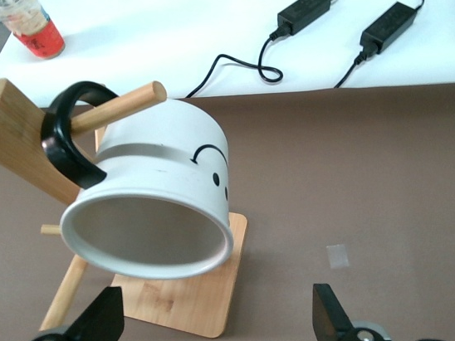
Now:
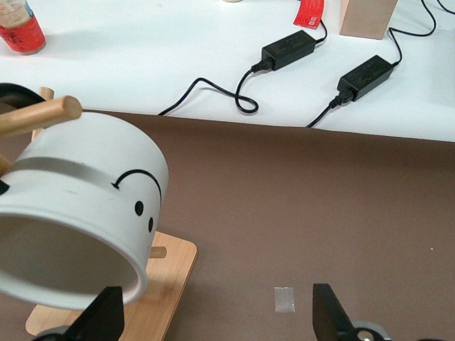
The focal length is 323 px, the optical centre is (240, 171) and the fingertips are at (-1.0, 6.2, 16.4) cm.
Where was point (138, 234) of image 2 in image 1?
[220, 202]
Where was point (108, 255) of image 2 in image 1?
[199, 224]
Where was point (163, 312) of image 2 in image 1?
[226, 280]
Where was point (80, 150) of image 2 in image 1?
[155, 133]
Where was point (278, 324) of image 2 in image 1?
[335, 280]
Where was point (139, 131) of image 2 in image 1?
[199, 110]
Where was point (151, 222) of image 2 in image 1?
[226, 191]
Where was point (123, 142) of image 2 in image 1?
[189, 121]
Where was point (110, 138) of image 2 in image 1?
[178, 119]
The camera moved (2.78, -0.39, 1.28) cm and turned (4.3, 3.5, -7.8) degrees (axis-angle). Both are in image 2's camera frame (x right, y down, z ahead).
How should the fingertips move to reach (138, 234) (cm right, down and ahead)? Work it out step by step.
In image 1: (220, 202)
Lens distortion: small
With the camera's turn undone = (220, 202) rotated by (-4.3, -3.5, 7.8) degrees = (194, 222)
Parallax in x = 194 - 138 = 56 px
Pixels from centre = 194 - 240 = -46 px
Depth = (focal length * move right - pixels from centre * move ahead) / parallax = (323 * 2.78 - (-46) * 1.28) / 56 = (897.94 - (-58.88)) / 56 = 956.82 / 56 = 17.1 cm
Right of the camera = (x - centre x) * depth / focal length = (138 - 240) * 17.1 / 323 = -5.4 cm
Down from the camera = (y - centre y) * depth / focal length = (234 - 171) * 17.1 / 323 = 3.3 cm
Offset = (right, down, depth) - fingertips = (-5.4, 3.3, 17.1) - (-1.0, 6.2, 16.4) = (-4.4, -2.9, 0.7) cm
Between the fingers? no
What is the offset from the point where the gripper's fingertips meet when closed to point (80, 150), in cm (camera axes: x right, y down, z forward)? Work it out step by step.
In image 1: (155, 133)
Lens distortion: small
With the camera's turn undone = (155, 133) rotated by (-4.3, -3.5, 7.8) degrees = (139, 144)
Parallax in x = 139 - 80 = 59 px
Pixels from centre = 139 - 240 = -101 px
Depth = (focal length * move right - pixels from centre * move ahead) / parallax = (323 * 2.78 - (-101) * 1.28) / 59 = (897.94 - (-129.28)) / 59 = 1027.22 / 59 = 17.4 cm
Right of the camera = (x - centre x) * depth / focal length = (80 - 240) * 17.4 / 323 = -8.6 cm
Down from the camera = (y - centre y) * depth / focal length = (150 - 171) * 17.4 / 323 = -1.1 cm
Offset = (right, down, depth) - fingertips = (-8.6, -1.1, 17.4) - (-1.0, 6.2, 16.4) = (-7.6, -7.3, 1.0) cm
Between the fingers? no
